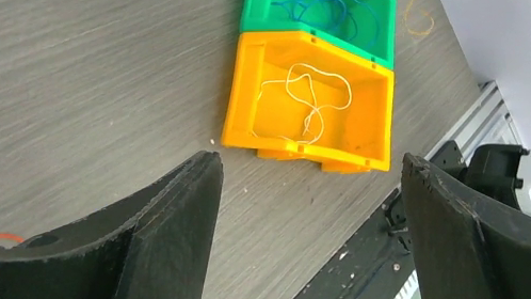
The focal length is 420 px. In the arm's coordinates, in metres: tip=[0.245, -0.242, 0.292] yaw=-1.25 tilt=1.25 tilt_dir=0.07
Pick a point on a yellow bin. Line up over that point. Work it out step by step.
Yellow bin: at (336, 126)
Going straight down, the gripper lands at: (117, 202)
Error right in the image ≈ 0.242 m
Error up in the image ≈ 0.103 m
Image right, in the arm's axes = (cos(yaw), sin(yaw)) = (cos(-1.25), sin(-1.25)) = (0.315, -0.949)
Image up, in the arm's axes = (-sin(yaw), cos(yaw)) = (0.949, 0.315)
Move = error right * image right + error up * image up = 0.242 * (0.315, -0.949) + 0.103 * (0.949, 0.315) = (0.174, -0.197) m
Target = tip + move = (0.245, -0.242) + (0.174, -0.197) = (0.419, -0.439) m
Length of the move = sqrt(0.174^2 + (-0.197)^2) = 0.263 m
Lined up to begin with (within 0.02 m)? 0.263 >= 0.02, so no
